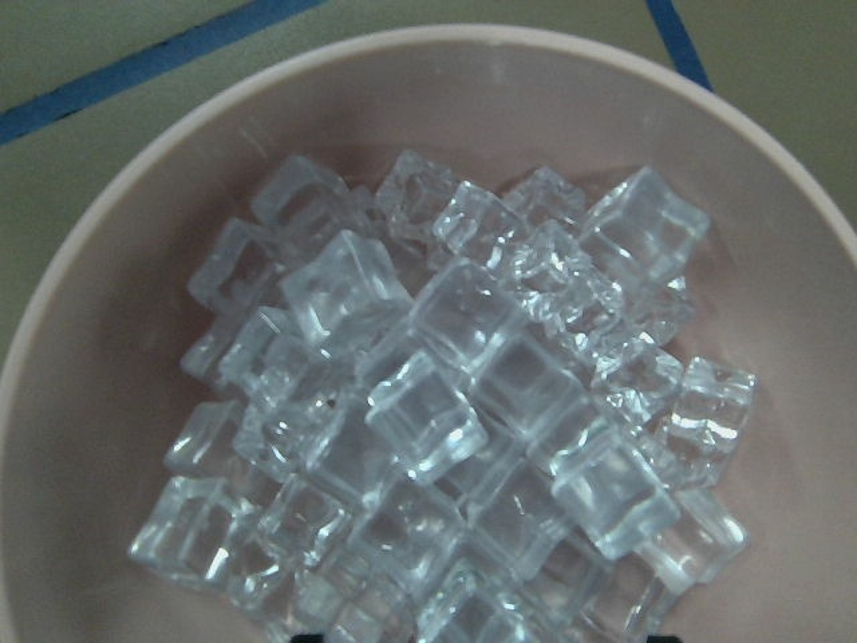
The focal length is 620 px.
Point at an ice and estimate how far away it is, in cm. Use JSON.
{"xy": [430, 425], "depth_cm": 15.9}
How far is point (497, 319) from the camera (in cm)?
16.5
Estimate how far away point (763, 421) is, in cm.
17.8
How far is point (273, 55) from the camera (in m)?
0.217
